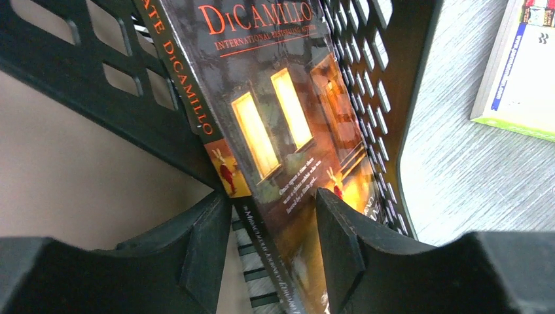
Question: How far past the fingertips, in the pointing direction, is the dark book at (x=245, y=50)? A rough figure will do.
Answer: Approx. 35 millimeters.

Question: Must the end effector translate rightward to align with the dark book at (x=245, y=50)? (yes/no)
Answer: No.

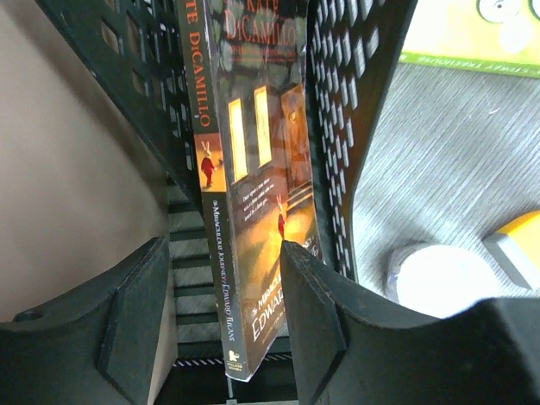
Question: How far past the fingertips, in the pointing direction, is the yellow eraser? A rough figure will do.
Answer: Approx. 60 millimeters.

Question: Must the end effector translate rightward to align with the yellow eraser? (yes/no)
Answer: Yes.

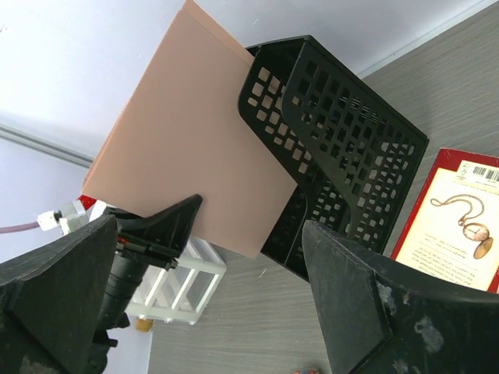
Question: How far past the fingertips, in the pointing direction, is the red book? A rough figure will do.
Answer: Approx. 121 millimeters.

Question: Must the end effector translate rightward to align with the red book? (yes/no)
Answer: Yes.

